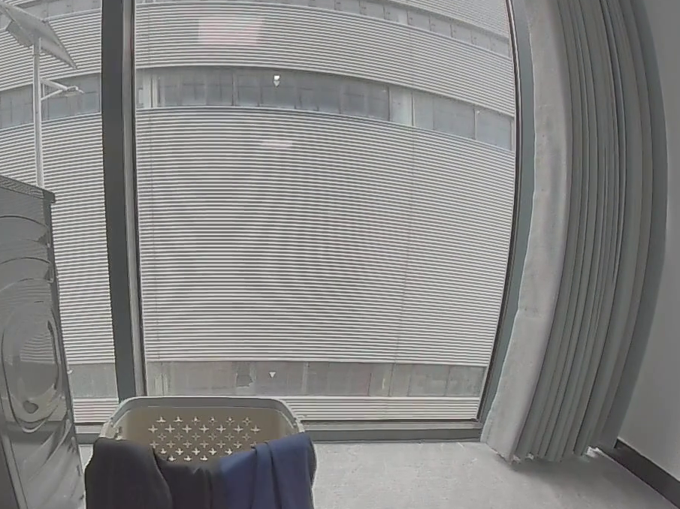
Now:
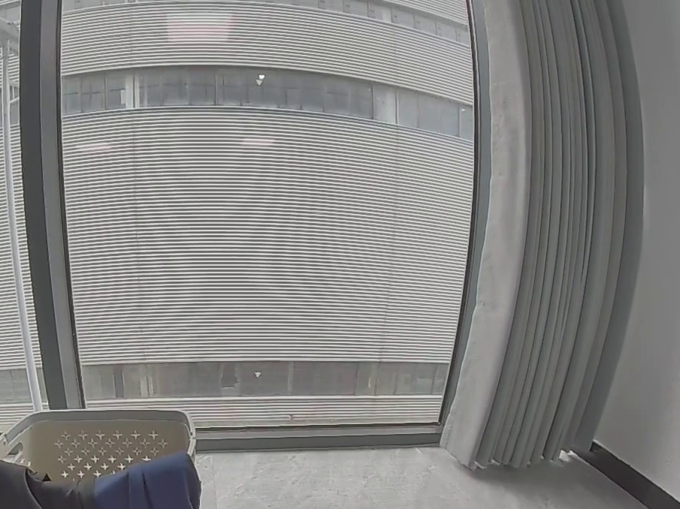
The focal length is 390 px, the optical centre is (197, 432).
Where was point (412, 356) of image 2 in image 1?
[455, 356]
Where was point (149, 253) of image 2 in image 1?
[219, 251]
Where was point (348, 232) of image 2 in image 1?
[402, 238]
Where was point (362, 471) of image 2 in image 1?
[412, 462]
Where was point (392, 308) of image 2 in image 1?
[439, 310]
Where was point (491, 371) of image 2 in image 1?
[531, 371]
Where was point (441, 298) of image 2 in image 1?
[483, 302]
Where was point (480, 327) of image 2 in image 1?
[521, 330]
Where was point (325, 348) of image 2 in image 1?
[378, 346]
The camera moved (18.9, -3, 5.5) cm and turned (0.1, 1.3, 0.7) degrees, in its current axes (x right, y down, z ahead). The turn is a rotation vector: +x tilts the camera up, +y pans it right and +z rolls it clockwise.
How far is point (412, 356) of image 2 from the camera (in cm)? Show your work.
In image 1: (455, 356)
Lens distortion: too large to triangulate
Estimated depth ≈ 136.2 cm
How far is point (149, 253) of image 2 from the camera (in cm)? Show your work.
In image 1: (219, 251)
Lens distortion: too large to triangulate
Estimated depth ≈ 118.1 cm
